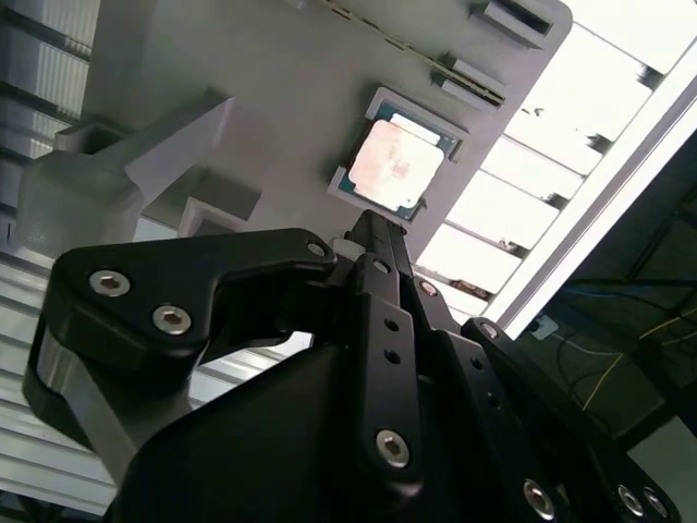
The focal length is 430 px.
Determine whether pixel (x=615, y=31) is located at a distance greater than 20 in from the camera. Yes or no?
No

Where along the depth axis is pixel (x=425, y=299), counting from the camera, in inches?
4.7 in

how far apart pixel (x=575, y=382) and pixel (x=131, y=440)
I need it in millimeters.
1659 mm

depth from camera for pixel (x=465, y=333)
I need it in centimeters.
11.8 cm

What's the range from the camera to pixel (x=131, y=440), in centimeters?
6.0 cm

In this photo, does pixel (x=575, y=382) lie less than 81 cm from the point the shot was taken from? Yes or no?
No

